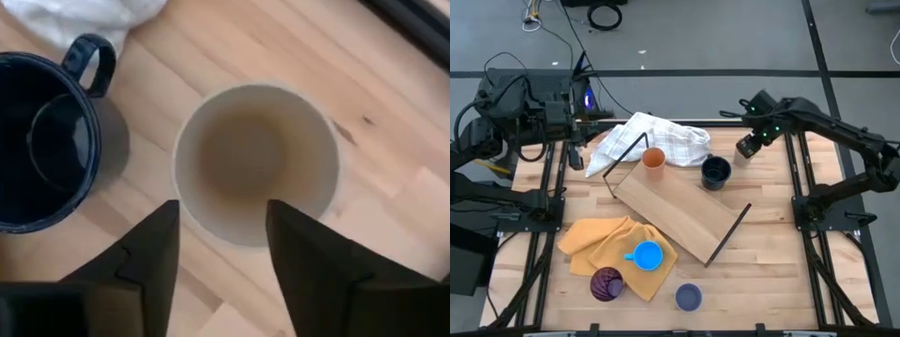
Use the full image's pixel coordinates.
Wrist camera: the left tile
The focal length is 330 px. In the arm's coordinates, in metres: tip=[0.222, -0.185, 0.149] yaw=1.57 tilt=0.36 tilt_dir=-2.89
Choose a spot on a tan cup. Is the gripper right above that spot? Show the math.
Tan cup: pixel (255, 164)
Where the gripper would land: (229, 176)
Gap right in the image ≈ 0.021 m
Gap up in the image ≈ 0.010 m
Image right, in the arm's axes = (cos(yaw), sin(yaw)) = (cos(1.57), sin(1.57)) = (0.001, 1.000)
Image up, in the arm's axes = (-sin(yaw), cos(yaw)) = (-1.000, 0.001)
Move = gap right × image right + gap up × image up = 0.021 × (0.001, 1.000) + 0.010 × (-1.000, 0.001) = (-0.010, 0.021) m
Goal = tip + move = (0.222, -0.185) + (-0.010, 0.021) = (0.212, -0.164) m
Distance to move = √((-0.010)² + 0.021²) = 0.023 m
Lined up (within 0.02 m)? 0.023 ≥ 0.02, so no
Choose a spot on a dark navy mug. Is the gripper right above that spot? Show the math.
Dark navy mug: pixel (16, 143)
Where the gripper would land: (229, 176)
Gap right in the image ≈ -0.162 m
Gap up in the image ≈ 0.026 m
Image right, in the arm's axes = (cos(yaw), sin(yaw)) = (cos(1.57), sin(1.57)) = (0.001, 1.000)
Image up, in the arm's axes = (-sin(yaw), cos(yaw)) = (-1.000, 0.001)
Move = gap right × image right + gap up × image up = -0.162 × (0.001, 1.000) + 0.026 × (-1.000, 0.001) = (-0.026, -0.162) m
Goal = tip + move = (0.222, -0.185) + (-0.026, -0.162) = (0.196, -0.347) m
Distance to move = √((-0.026)² + (-0.162)²) = 0.164 m
Lined up (within 0.02 m)? 0.164 ≥ 0.02, so no
